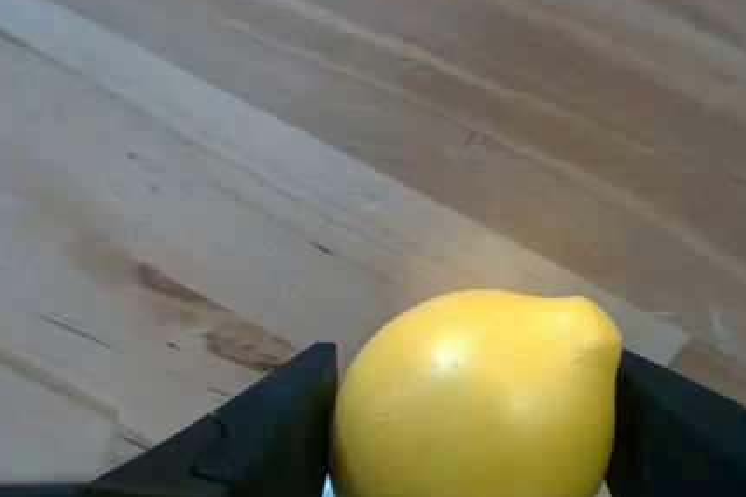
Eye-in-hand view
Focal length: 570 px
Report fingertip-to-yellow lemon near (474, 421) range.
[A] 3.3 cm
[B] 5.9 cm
[A] 3.3 cm
